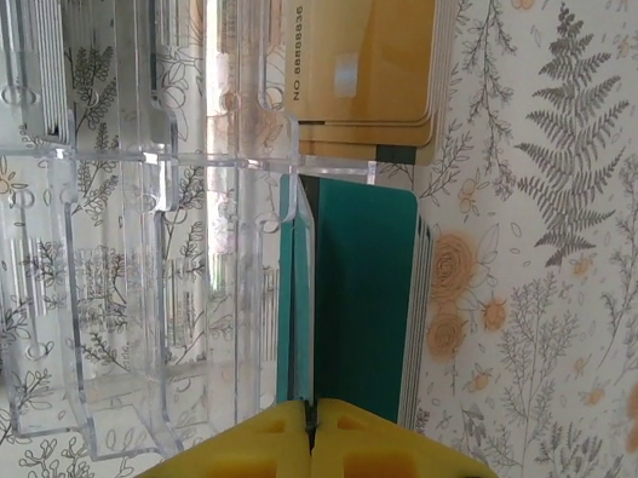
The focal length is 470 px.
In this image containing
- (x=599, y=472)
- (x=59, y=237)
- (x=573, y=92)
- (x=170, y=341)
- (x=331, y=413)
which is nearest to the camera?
(x=331, y=413)

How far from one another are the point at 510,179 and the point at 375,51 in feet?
0.656

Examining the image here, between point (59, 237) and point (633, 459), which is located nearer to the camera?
point (59, 237)

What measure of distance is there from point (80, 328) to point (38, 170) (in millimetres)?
65

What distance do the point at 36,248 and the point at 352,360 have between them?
13.2 cm

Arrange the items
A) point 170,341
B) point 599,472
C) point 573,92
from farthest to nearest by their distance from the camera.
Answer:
point 599,472 → point 573,92 → point 170,341

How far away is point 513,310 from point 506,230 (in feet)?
0.183

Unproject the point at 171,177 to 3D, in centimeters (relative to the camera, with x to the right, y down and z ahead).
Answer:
(-6.1, -2.6, 19.4)

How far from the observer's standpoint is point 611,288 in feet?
1.151

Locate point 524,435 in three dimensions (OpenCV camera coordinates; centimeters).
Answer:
(14.9, 14.2, 34.2)

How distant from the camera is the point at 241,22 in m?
0.194

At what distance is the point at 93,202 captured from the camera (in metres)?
0.182

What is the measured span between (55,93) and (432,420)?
0.270 metres

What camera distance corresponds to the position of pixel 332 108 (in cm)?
12.1

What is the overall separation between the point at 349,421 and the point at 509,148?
0.775ft

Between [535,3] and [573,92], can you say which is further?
[573,92]

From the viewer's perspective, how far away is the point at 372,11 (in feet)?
0.351

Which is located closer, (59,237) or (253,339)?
(59,237)

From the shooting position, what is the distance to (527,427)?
0.341 m

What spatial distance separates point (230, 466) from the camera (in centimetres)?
6.9

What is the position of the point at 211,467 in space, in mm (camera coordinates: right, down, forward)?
(-16, 33, 67)

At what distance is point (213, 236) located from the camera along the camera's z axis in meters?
0.207

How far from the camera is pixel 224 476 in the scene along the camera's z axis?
69 mm
